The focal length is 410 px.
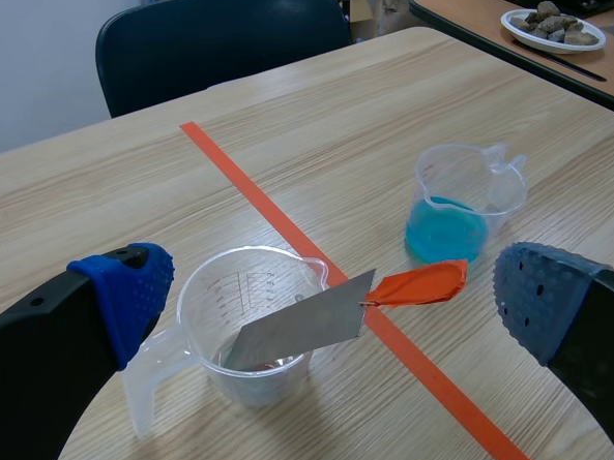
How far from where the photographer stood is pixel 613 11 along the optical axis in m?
0.894

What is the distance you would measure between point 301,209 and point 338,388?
0.644 ft

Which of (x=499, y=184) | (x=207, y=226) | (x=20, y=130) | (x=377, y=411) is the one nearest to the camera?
(x=377, y=411)

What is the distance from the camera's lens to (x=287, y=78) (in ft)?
2.087

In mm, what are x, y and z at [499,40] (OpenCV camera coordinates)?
(351, -346, 753)

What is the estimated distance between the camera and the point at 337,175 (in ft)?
1.573

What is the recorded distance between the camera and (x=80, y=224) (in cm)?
40.7

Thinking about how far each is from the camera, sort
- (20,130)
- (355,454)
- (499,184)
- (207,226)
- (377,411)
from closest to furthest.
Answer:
(355,454)
(377,411)
(499,184)
(207,226)
(20,130)

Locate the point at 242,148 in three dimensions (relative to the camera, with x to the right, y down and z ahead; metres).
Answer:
(-0.080, -0.101, 0.506)

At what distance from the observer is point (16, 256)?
37.5cm

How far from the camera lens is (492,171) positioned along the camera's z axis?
1.257ft

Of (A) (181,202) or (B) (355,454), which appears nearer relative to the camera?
(B) (355,454)

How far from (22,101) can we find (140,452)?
100.8 cm

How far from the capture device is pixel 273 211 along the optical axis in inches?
17.05

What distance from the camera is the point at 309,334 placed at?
0.233 m

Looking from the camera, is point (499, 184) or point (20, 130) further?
point (20, 130)

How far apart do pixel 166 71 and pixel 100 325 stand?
0.611 meters

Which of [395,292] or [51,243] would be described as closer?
[395,292]

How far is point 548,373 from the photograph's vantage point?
324 millimetres

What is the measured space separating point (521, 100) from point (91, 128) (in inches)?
24.16

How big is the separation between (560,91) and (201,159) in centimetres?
56.7

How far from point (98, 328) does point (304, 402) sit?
9.48 inches

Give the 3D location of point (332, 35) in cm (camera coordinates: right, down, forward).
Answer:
(4.7, -35.8, 75.9)
